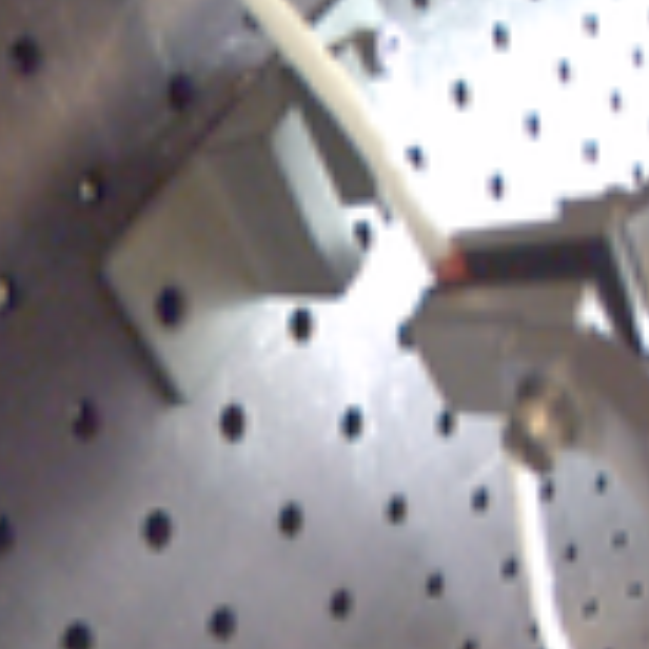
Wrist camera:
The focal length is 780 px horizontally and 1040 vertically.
Prompt: Work out which of pixel column 269, row 542 and pixel column 475, row 446 is closer to the camera. Tell me briefly.
Response: pixel column 269, row 542

Prompt: How far from the camera would you say pixel column 372, row 416 is (cm)? Tell me briefly.
Response: It's 19.8 cm away.

Prompt: Determine whether pixel column 608, row 497 is located at a distance greater than 19 cm from the camera.
Response: Yes.

Prompt: Which has the larger distance to the camera, pixel column 84, row 328 or pixel column 365, row 379? Tell me briefly.
Response: It would be pixel column 365, row 379.

Prompt: I'd like the distance from the camera to pixel column 40, row 151. Measure in cm. Tell me briefly.
Response: Maybe 14.1 cm.

Prompt: Tell me the distance between pixel column 40, row 151 and pixel column 475, row 446. Measure in cm. Tell me briefly.
Response: Straight line: 13.9 cm.

